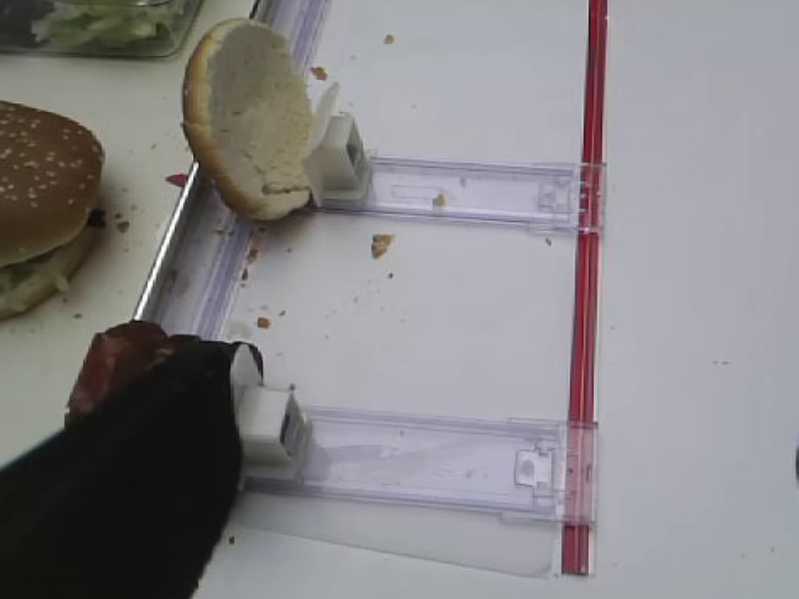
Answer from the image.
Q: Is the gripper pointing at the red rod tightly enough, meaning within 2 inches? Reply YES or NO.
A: NO.
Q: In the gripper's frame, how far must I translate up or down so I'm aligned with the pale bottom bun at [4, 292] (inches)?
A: down by 3.9
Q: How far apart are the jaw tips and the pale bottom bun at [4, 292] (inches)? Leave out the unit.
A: 12.5
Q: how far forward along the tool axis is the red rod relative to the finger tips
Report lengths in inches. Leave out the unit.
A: 7.7
